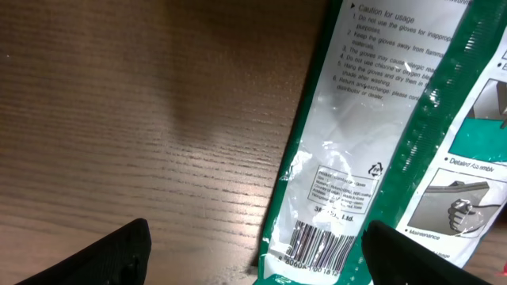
(1) The barcode right of the gripper?
Solution: Yes
(2) Please estimate how far the barcode lies ahead of the gripper tips along its pointing axis. Measure in millimeters. Just the number.
Solution: 38
